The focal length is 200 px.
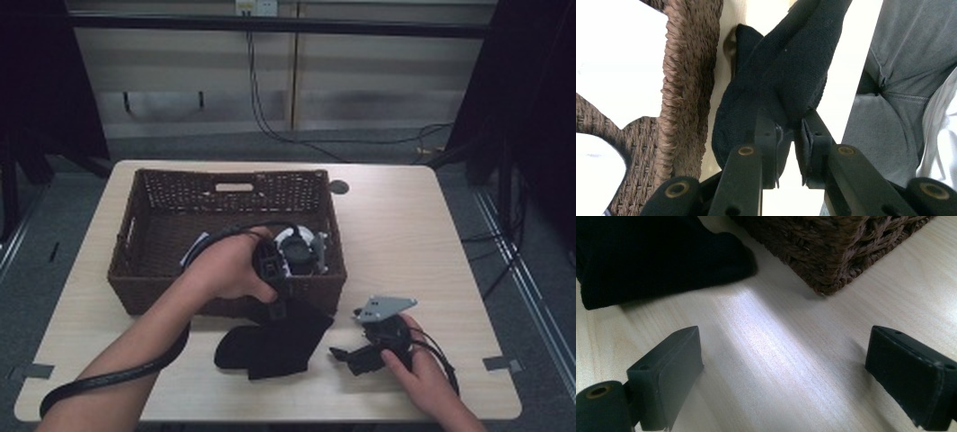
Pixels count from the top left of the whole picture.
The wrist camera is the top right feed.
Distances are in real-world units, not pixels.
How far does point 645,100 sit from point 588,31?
0.239 feet

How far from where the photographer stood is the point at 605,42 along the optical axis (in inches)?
6.86

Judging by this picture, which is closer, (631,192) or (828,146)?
(828,146)

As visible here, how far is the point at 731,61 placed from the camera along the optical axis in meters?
0.210

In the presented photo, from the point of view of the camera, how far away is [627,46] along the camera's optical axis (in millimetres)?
177

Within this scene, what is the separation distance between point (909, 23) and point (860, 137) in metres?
0.211

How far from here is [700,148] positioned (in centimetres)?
19.5

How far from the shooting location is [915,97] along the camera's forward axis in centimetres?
36.5

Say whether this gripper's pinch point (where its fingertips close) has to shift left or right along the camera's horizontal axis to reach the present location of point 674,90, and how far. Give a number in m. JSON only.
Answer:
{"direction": "left", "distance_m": 0.055}

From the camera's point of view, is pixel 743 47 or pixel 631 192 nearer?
pixel 743 47

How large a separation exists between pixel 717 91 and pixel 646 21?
90mm

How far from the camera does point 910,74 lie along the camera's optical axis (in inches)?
14.69

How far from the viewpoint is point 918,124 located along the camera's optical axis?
1.202ft

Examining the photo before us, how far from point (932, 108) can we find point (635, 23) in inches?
17.62

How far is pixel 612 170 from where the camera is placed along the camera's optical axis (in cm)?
20.8

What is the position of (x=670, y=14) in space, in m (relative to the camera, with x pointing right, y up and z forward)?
(-0.043, 0.042, 0.087)

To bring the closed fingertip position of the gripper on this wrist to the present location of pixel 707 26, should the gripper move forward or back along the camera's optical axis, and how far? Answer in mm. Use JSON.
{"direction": "forward", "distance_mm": 37}

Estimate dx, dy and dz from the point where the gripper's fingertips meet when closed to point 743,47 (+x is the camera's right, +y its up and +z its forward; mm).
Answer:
(-33, 69, 82)

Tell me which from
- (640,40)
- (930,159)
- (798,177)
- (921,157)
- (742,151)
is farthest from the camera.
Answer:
(921,157)

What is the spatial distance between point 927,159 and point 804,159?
0.383 metres

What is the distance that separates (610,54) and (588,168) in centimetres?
12.2

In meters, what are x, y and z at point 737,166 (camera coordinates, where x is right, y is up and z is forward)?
(-0.010, -0.019, 0.064)

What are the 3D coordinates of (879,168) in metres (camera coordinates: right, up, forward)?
(0.211, -0.113, 0.363)

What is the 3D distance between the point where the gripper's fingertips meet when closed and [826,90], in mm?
143

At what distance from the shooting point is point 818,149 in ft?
0.253

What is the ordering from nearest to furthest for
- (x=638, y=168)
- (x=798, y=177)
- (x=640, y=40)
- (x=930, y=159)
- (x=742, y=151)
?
(x=742, y=151) < (x=640, y=40) < (x=638, y=168) < (x=798, y=177) < (x=930, y=159)

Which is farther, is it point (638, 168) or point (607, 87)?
point (638, 168)
